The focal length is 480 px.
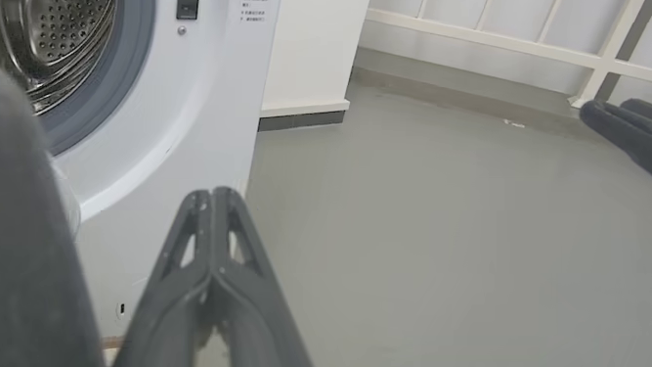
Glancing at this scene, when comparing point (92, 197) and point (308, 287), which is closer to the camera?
point (92, 197)

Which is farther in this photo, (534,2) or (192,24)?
(534,2)

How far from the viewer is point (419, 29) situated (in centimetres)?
194.4

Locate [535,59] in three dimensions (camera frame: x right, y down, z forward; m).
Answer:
(0.731, -0.446, 1.885)

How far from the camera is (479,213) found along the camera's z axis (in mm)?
1225

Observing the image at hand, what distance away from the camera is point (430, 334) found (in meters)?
0.857

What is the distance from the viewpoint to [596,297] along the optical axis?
1048mm

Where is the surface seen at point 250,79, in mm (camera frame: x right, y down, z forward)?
(-82, -114, 522)

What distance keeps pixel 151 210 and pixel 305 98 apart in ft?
2.886

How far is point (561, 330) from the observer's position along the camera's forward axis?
0.944 m

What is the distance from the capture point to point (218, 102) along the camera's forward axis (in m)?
0.515

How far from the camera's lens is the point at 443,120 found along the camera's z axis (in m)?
1.697

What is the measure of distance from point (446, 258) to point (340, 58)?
627 millimetres

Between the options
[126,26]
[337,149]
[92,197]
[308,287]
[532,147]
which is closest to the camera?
[126,26]

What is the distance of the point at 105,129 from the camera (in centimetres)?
47.5

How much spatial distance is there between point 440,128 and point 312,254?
32.79 inches

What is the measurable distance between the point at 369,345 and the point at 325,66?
802 millimetres

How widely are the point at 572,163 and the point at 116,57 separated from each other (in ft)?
4.837

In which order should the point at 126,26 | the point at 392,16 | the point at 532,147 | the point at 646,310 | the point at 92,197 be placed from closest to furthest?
the point at 126,26 → the point at 92,197 → the point at 646,310 → the point at 532,147 → the point at 392,16

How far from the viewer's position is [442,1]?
189.3 cm

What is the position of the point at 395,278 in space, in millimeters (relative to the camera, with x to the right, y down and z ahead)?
(125, 178, 958)

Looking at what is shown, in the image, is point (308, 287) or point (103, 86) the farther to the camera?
point (308, 287)

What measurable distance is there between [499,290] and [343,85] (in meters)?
0.703
